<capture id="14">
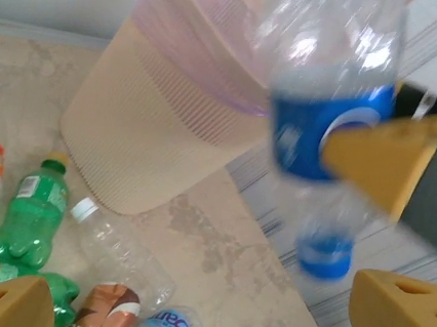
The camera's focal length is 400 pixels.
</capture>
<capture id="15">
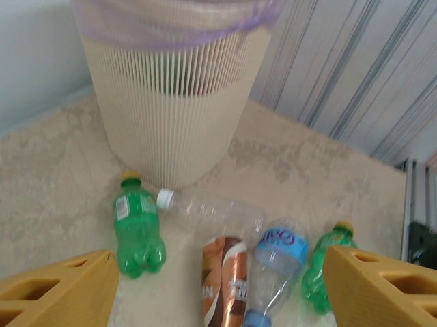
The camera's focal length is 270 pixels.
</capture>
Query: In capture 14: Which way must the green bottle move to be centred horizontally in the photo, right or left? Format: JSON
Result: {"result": "right"}
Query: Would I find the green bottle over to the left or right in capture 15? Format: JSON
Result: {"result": "left"}
